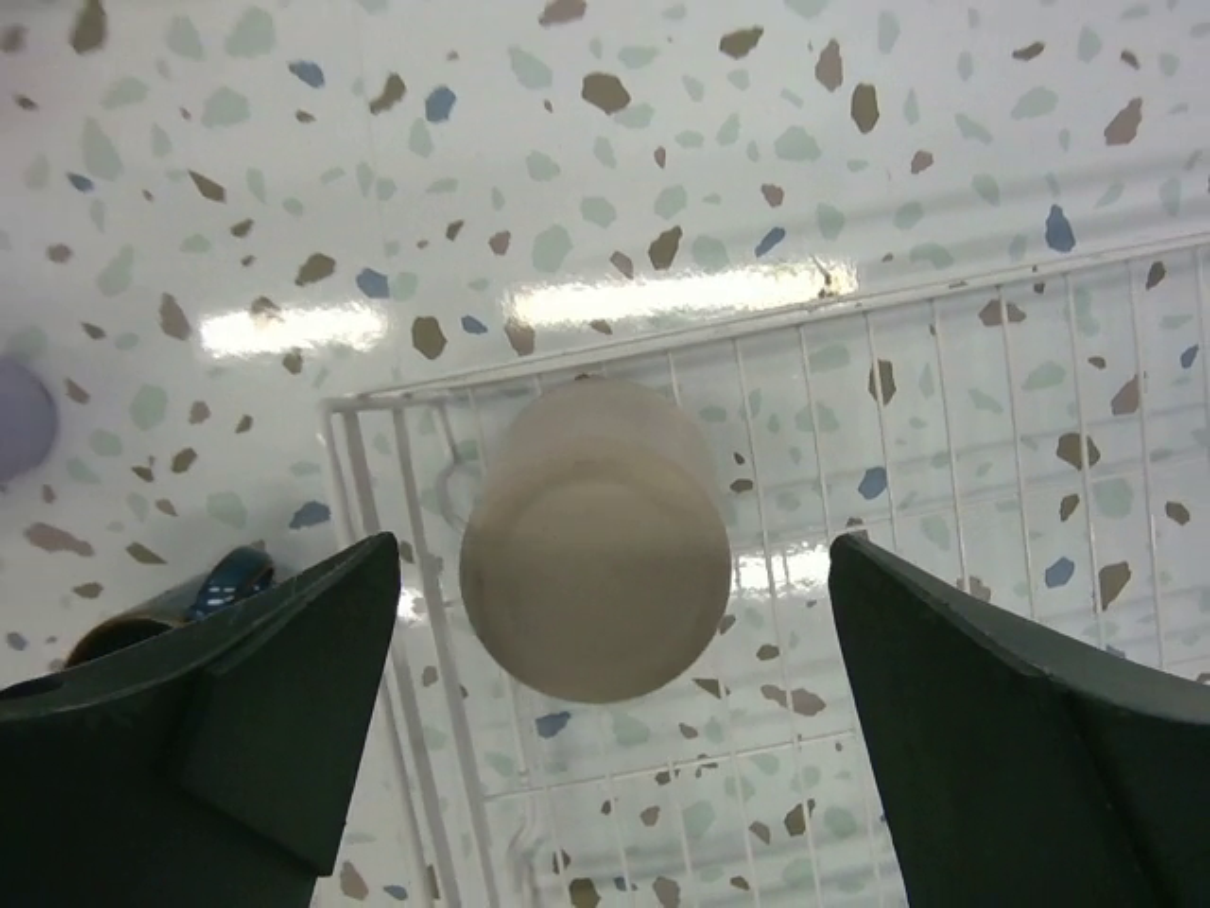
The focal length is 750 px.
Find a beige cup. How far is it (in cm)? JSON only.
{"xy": [596, 568], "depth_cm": 16.2}
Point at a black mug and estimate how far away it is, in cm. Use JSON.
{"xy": [210, 587], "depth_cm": 26.6}
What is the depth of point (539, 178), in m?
0.32
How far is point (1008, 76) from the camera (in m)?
0.32
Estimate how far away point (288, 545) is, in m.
0.34
